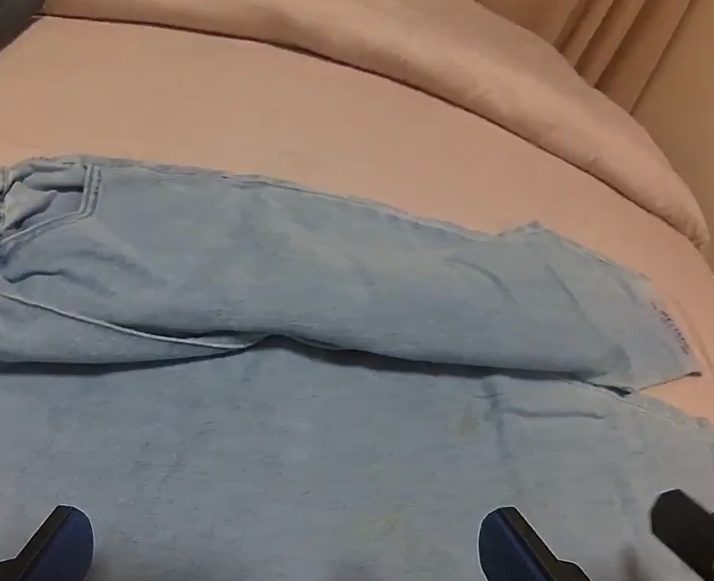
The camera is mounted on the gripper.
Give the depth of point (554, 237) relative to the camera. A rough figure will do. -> Roughly 40 centimetres
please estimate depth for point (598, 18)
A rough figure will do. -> Roughly 113 centimetres
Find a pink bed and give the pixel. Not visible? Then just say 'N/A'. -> (212, 96)
